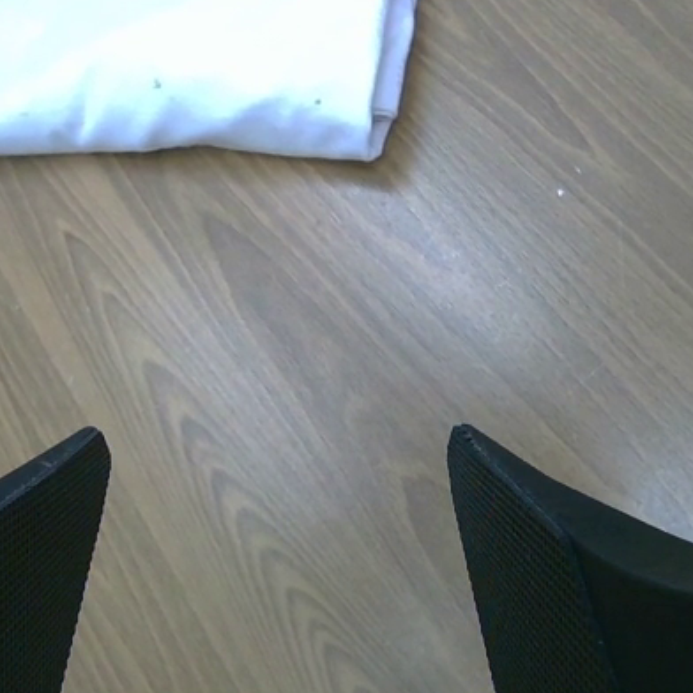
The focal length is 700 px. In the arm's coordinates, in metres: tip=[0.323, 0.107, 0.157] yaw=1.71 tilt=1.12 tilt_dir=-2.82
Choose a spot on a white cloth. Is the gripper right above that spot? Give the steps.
White cloth: pixel (110, 38)
Spot straight below the gripper: (412, 472)
Error right in the image: about -0.130 m
Error up in the image: about 0.209 m
Image right, in the arm's axes = (cos(yaw), sin(yaw)) = (cos(1.71), sin(1.71)) = (-0.139, 0.990)
Image up, in the arm's axes = (-sin(yaw), cos(yaw)) = (-0.990, -0.139)
Move = error right * image right + error up * image up = -0.130 * (-0.139, 0.990) + 0.209 * (-0.990, -0.139) = (-0.189, -0.158) m
Goal = tip + move = (0.323, 0.107) + (-0.189, -0.158) = (0.134, -0.051) m
Length of the move = sqrt((-0.189)^2 + (-0.158)^2) = 0.246 m
Lined up (within 0.02 m)? 0.246 >= 0.02, so no
